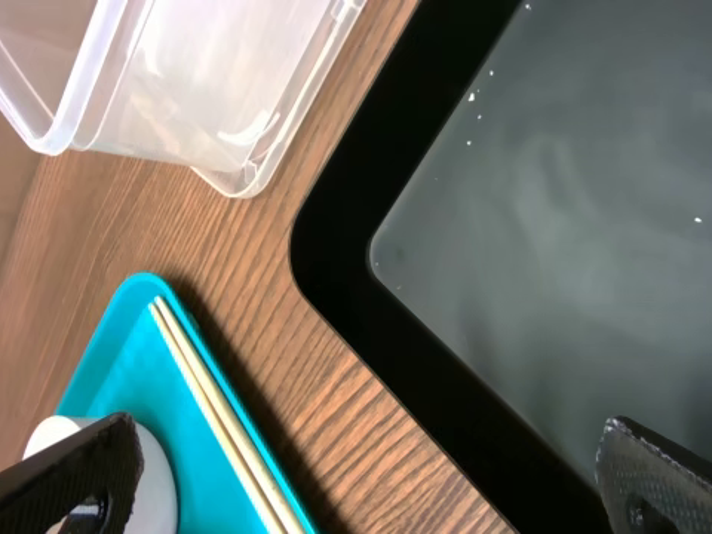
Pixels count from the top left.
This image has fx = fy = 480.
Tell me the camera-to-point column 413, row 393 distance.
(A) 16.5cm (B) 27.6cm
A

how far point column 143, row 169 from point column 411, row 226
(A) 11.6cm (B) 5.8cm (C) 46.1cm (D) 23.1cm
D

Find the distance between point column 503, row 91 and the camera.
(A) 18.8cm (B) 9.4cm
A

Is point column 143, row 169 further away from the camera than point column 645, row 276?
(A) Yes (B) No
A

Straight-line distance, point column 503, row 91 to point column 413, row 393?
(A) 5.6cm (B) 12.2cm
B

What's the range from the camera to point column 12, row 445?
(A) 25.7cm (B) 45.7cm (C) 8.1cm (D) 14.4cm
B

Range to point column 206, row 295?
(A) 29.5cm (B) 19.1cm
A

